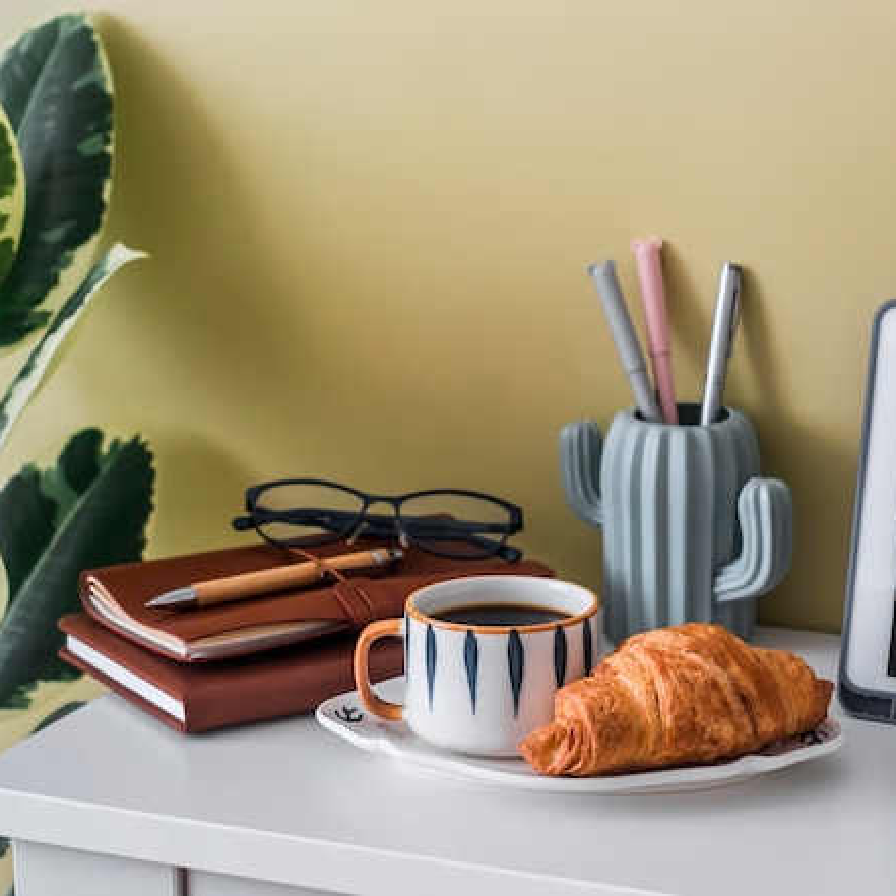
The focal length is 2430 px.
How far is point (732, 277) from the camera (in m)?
1.24
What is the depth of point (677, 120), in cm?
124.6
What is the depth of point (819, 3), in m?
1.21
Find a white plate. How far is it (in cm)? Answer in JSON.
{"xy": [529, 779], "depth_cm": 104.9}
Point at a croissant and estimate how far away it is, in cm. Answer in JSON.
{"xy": [679, 704], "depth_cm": 104.5}
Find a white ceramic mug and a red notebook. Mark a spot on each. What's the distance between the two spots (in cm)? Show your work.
White ceramic mug: at (484, 659), depth ≈ 106.7 cm
Red notebook: at (263, 612), depth ≈ 116.0 cm
Offset in the image plane ≈ 10.9 cm
Depth offset = 116.0 − 106.7 = 9.3 cm
Straight-line distance = √(offset in the image plane² + depth offset²) = √(10.9² + 9.3²) = 14.3 cm
